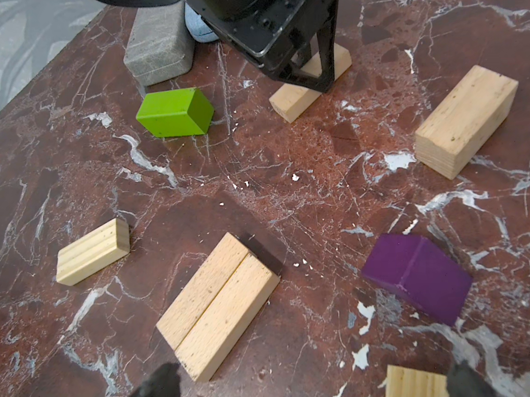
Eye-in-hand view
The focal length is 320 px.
Q1. When handing tools across in bottom-to-top image order, which of the lime-green brick at 174,112 or the purple block at 406,265 passes over first?
[1] the lime-green brick
[2] the purple block
A1. [2] the purple block

Q2. For a person standing opposite the camera and facing it, which side of the purple block at 406,265 is the lime-green brick at 174,112 on from their point of view, left or right?
[1] left
[2] right
A2. [2] right

Q3. Someone faces the lens and wants the purple block at 406,265. Starting from the lime-green brick at 174,112, which way should they reach, their left or right?
[1] right
[2] left
A3. [2] left

Q4. If the gripper always grabs whichever remaining object is closest to the camera, would it grab the lime-green brick at 174,112 later than the purple block at 406,265?
[1] yes
[2] no
A4. [1] yes

Q5. If the robot must leave behind whichever item appears nearer the bottom of the photo, which of the purple block at 406,265 or the lime-green brick at 174,112 does it take?
[1] the purple block
[2] the lime-green brick
A5. [2] the lime-green brick

